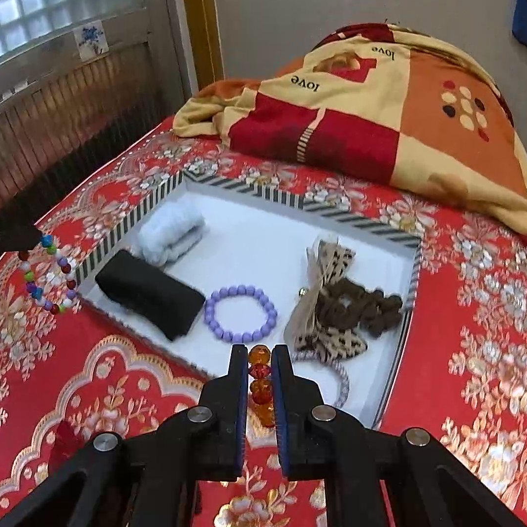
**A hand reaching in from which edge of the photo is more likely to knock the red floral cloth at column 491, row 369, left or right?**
right

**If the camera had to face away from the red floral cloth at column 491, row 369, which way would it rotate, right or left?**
left

